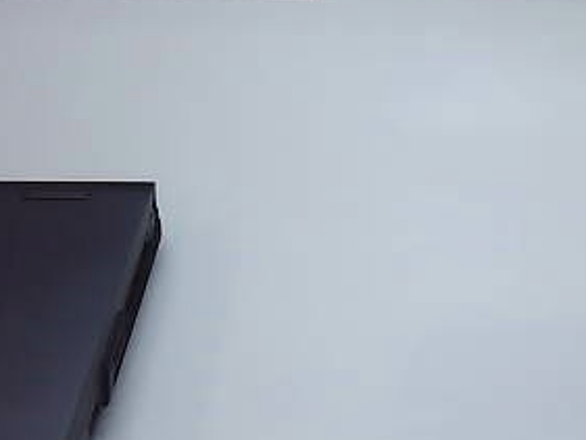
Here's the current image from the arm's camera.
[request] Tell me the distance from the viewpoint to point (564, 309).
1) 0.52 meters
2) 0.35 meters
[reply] 2)
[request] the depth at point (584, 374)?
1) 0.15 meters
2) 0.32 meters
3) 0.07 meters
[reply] 2)
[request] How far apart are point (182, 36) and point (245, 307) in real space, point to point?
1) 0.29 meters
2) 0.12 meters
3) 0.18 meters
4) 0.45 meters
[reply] 1)
